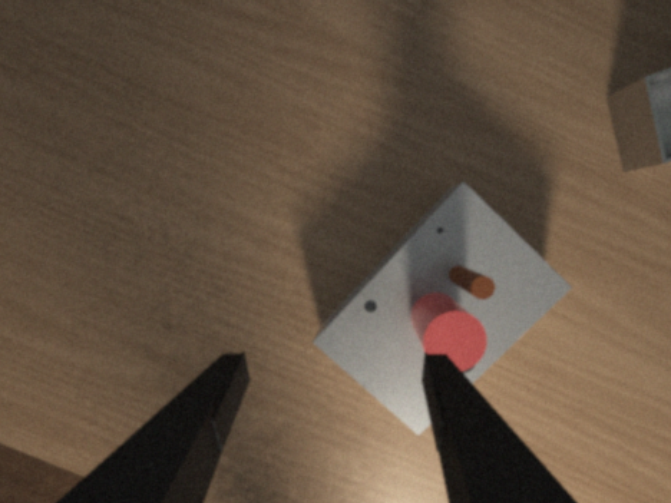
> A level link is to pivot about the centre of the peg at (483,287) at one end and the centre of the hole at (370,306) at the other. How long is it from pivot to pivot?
72mm
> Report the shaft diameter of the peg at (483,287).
14mm
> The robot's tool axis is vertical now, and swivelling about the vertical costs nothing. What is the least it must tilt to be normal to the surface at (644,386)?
0 degrees
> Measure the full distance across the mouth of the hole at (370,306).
10mm
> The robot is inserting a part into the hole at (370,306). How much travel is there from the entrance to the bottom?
7mm
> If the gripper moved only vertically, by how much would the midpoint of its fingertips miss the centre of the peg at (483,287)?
85mm
